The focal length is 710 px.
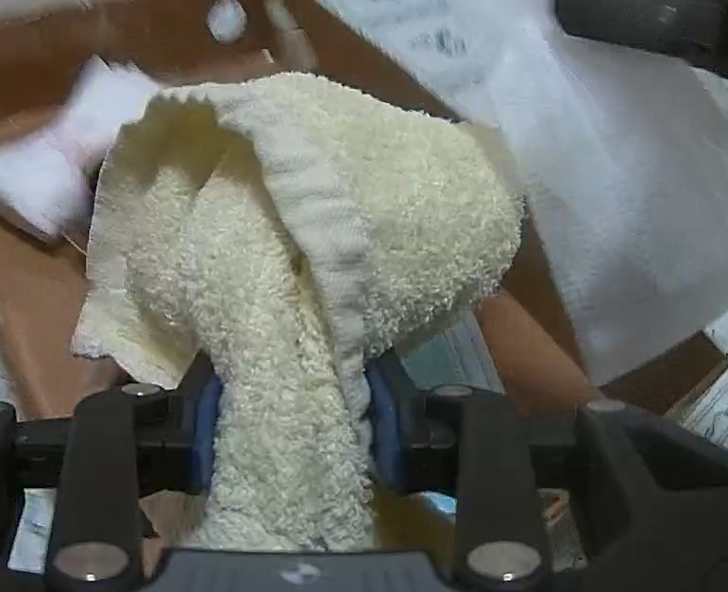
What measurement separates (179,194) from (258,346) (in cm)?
4.8

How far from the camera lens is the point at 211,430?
11.6 centimetres

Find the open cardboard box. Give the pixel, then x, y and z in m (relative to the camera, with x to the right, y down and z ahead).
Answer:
(8, 81), at (-0.194, -0.113, 0.336)

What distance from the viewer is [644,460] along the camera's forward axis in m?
0.080

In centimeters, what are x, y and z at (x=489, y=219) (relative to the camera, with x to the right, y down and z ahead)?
(2.8, -1.7, 15.7)

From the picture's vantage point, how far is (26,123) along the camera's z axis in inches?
13.94

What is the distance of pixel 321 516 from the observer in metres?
0.118

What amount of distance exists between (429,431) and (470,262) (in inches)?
2.20

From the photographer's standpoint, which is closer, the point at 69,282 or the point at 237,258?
the point at 237,258

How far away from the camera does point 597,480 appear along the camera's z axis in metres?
0.085

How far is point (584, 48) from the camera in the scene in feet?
0.540

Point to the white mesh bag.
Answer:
(631, 194)

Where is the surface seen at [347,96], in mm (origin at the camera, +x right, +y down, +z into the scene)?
(-3, -44, 151)

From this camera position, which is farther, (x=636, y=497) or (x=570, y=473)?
(x=570, y=473)

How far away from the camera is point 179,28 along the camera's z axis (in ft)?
1.258

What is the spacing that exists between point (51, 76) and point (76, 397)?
0.197 metres

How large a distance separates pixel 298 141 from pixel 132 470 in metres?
0.078

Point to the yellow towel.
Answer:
(319, 213)

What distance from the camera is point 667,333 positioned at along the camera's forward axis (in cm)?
17.5

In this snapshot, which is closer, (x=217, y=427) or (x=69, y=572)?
(x=69, y=572)
